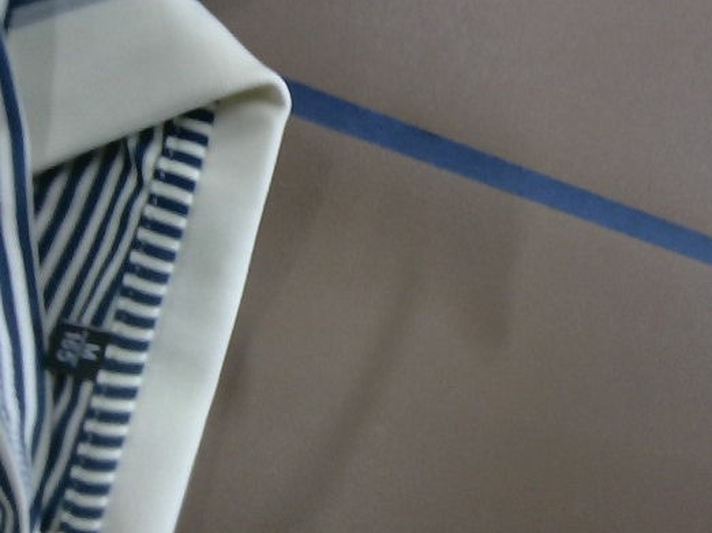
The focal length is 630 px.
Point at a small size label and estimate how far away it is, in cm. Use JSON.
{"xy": [77, 348], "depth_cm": 16.7}
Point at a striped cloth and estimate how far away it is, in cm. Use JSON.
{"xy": [92, 221], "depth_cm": 16.5}
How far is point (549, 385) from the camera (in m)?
0.22
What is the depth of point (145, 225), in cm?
16.8
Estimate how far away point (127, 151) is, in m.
0.17
